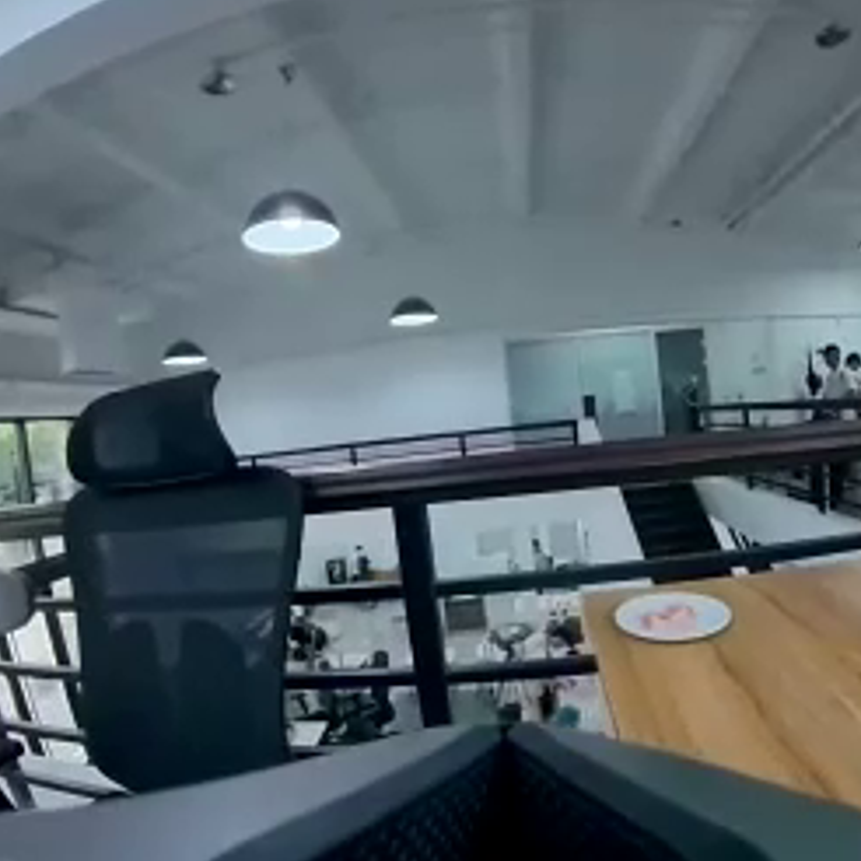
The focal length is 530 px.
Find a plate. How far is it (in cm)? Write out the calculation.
Position in the image: (673, 617)
Edge pixels: (614, 617), (729, 617)
Span in the image = 729 - 614 = 115 px
True span ≈ 15.5 cm
Depth = focal length × true span / span in the image = 530 × 15.5 / 115 = 71.4 cm
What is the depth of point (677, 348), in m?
6.042
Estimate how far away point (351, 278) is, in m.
5.820
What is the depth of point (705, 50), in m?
3.066
